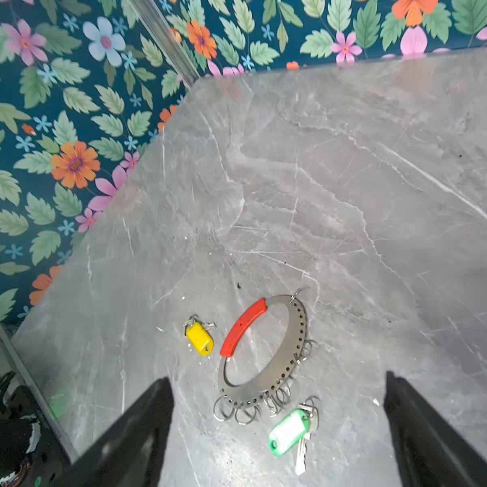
1. Operator question: how far should I jog the arm left/right and up/down to center on the green key tag located at [293, 427]?
Go 1.7cm to the right and 19.6cm down.
2. Along the gripper's pointing direction, how far is the fingertip plane from the green key tag located at [293, 427]?
Approx. 10.1cm.
3. Is the yellow key tag located at [195, 332] left or right of the gripper, and by how much?
10.6cm to the left to line up with the yellow key tag located at [195, 332].
4. After a 51cm push forward along its pointing axis, is the end effector still shy of the yellow key tag located at [195, 332]? Reply YES or NO.
NO.
